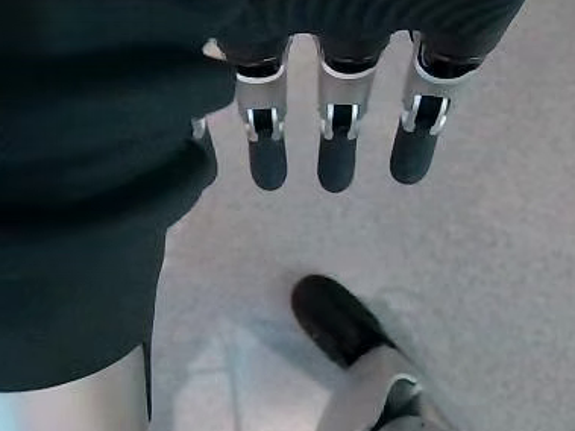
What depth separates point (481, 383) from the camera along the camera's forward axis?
0.517 metres

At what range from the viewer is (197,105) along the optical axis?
2.80 inches

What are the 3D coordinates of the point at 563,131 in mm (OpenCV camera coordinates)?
(312, -93, 562)

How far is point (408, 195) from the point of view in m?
0.571

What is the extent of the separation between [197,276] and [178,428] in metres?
0.186

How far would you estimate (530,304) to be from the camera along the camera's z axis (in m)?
0.529

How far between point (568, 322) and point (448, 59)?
499mm

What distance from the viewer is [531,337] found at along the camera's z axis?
20.55 inches

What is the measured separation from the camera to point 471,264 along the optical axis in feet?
1.788

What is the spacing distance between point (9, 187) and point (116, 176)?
0.013 meters

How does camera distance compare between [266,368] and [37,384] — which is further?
[266,368]

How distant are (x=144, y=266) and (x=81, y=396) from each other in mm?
30

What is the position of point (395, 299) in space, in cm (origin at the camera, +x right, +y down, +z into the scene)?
(12.5, 9.8, 54.6)

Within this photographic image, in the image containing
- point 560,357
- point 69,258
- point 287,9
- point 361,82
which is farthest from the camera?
point 560,357

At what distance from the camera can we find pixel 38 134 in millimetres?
57

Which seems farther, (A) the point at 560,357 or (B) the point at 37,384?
(A) the point at 560,357

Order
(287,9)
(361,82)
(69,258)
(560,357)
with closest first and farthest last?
(69,258) < (287,9) < (361,82) < (560,357)

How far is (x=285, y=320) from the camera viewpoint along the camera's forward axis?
0.559 metres

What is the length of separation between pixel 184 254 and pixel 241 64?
47.3cm

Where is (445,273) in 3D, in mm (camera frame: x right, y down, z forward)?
(181, 67, 546)

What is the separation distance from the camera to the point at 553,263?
0.535m

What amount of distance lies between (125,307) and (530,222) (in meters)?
0.556

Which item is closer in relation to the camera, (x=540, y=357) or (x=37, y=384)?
(x=37, y=384)
